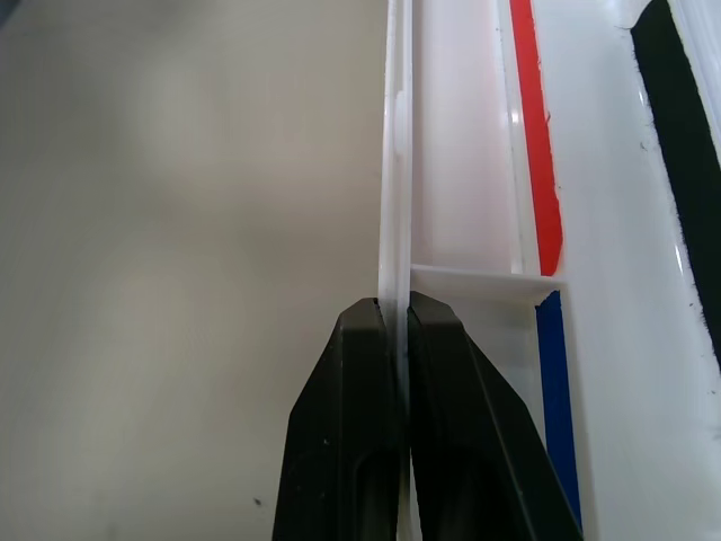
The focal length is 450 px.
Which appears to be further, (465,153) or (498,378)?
(465,153)

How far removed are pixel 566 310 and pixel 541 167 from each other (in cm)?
4.3

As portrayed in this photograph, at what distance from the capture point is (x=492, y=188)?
12.3 centimetres

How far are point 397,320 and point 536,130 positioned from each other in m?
0.08

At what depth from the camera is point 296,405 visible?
2.60 inches

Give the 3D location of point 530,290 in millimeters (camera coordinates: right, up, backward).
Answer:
(42, -5, -107)

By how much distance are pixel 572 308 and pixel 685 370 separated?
0.096ft

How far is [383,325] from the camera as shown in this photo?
75 millimetres

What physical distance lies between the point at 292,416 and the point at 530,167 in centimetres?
9.7

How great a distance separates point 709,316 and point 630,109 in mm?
63

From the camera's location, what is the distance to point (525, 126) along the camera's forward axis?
0.425 feet

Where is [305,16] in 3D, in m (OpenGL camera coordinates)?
(-0.018, 0.095, -0.164)

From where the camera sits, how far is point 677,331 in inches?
4.19

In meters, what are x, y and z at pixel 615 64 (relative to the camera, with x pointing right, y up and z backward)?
(0.080, 0.063, -0.134)

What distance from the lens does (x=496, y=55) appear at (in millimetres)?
141

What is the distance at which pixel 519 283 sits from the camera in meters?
0.10

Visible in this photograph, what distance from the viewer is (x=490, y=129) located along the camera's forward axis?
0.13 meters

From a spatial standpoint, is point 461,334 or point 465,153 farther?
point 465,153

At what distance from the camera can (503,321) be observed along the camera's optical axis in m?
0.11

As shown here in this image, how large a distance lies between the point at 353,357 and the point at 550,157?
0.301 feet

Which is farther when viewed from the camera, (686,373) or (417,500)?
(686,373)
